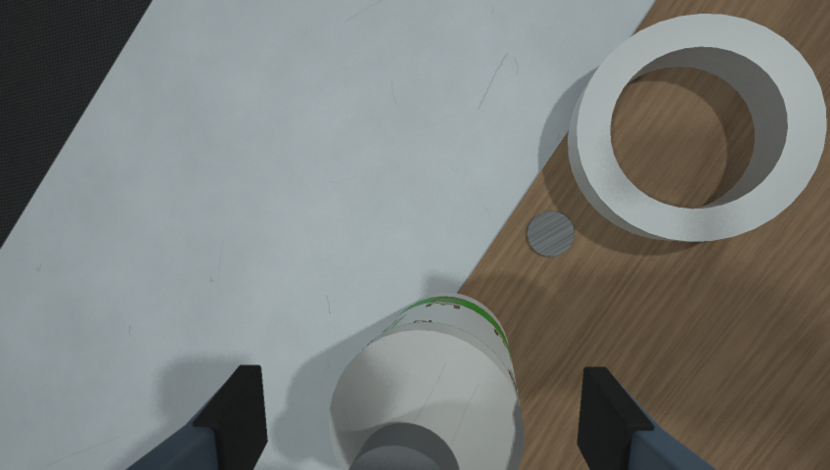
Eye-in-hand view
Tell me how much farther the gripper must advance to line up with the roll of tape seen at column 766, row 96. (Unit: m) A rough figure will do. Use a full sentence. The gripper's remaining advance to be level with the roll of tape seen at column 766, row 96 is 0.10 m.
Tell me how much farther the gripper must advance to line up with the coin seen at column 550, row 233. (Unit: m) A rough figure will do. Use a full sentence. The gripper's remaining advance to be level with the coin seen at column 550, row 233 is 0.11 m.
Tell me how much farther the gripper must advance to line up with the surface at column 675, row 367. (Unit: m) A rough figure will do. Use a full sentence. The gripper's remaining advance to be level with the surface at column 675, row 367 is 0.09 m.
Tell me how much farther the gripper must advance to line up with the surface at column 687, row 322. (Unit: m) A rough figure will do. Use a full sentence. The gripper's remaining advance to be level with the surface at column 687, row 322 is 0.10 m.
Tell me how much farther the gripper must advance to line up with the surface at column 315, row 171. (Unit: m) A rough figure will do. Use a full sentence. The gripper's remaining advance to be level with the surface at column 315, row 171 is 0.15 m.
